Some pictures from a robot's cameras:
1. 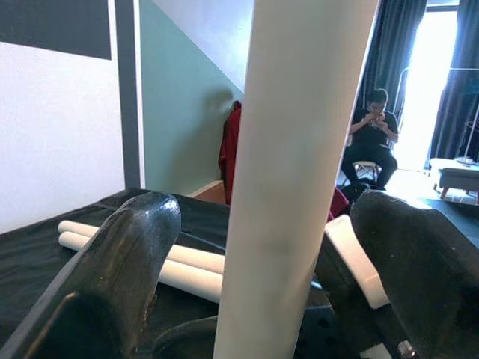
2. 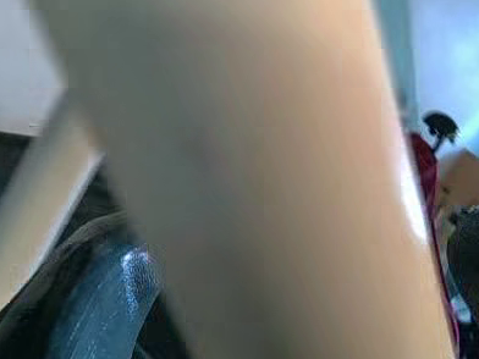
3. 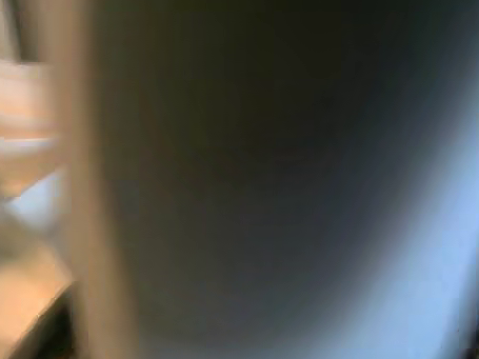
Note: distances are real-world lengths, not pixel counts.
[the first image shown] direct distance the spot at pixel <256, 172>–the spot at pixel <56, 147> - 75.3 cm.
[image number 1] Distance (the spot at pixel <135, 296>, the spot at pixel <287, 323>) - 5.1 cm.
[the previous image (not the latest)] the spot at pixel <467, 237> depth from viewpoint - 9.3 cm.
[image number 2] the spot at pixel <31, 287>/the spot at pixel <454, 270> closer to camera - The spot at pixel <31, 287>.
